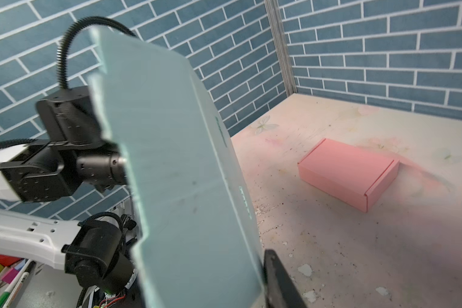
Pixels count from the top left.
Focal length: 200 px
Query: how far ahead of the gripper tips is the folded pink box at [346, 170] along its axis
Tell me briefly.
Result: Approx. 0.275m.
Query: Which way is the folded pink box at [346, 170] from the fingertips, left or right, and how far? Tell me briefly.
Result: Estimate: 0.227m to the right.
